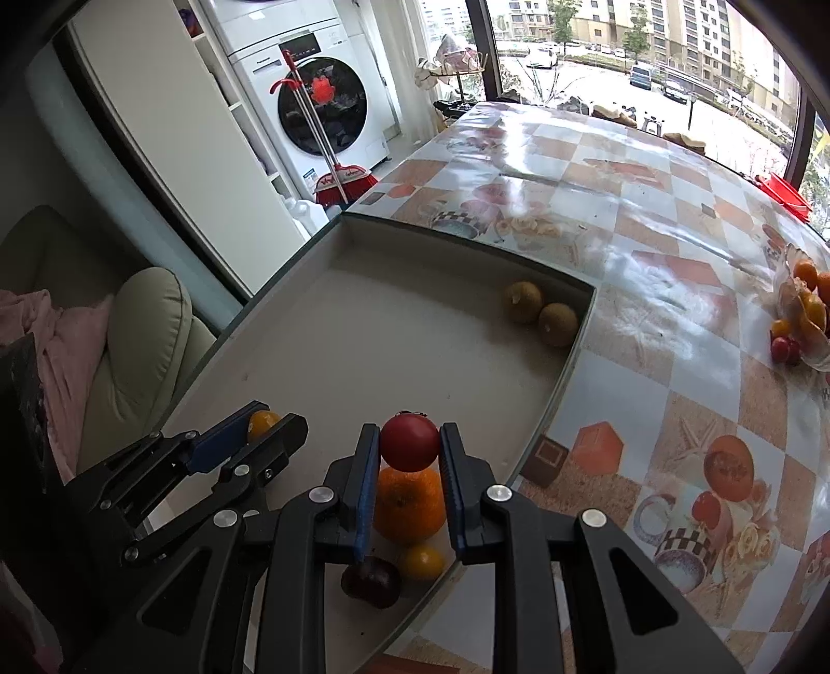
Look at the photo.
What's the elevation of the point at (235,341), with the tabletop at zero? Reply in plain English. The point at (235,341) is 2.6 centimetres above the tabletop.
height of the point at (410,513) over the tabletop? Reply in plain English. The point at (410,513) is 3.7 centimetres above the tabletop.
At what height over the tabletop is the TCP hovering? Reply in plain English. The tool tip's height over the tabletop is 4.7 centimetres.
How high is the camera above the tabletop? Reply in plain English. The camera is 17.3 centimetres above the tabletop.
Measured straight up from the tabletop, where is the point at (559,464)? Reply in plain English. Relative to the tabletop, the height of the point at (559,464) is 0.0 centimetres.
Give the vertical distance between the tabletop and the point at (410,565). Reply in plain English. The point at (410,565) is 2.4 centimetres above the tabletop.
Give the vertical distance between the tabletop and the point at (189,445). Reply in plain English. Measured up from the tabletop, the point at (189,445) is at 6.8 centimetres.
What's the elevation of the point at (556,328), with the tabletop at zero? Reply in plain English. Measured up from the tabletop, the point at (556,328) is at 2.0 centimetres.
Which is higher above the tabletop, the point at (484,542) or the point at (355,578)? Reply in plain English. Of the point at (484,542) and the point at (355,578), the point at (484,542) is higher.
